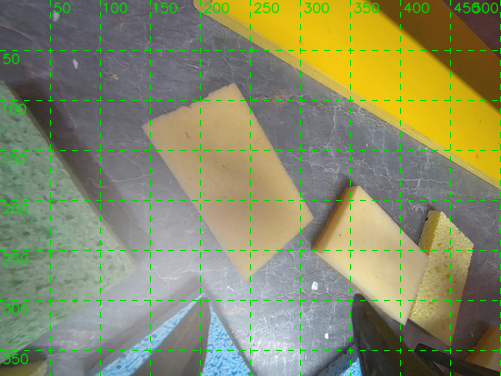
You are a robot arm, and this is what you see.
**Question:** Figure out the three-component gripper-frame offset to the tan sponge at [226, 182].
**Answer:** left: 1.5in; up: 0.9in; forward: 3.0in

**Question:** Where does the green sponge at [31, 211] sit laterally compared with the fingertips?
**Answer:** left: 5.2in

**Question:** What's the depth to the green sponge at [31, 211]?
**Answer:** 4.4in

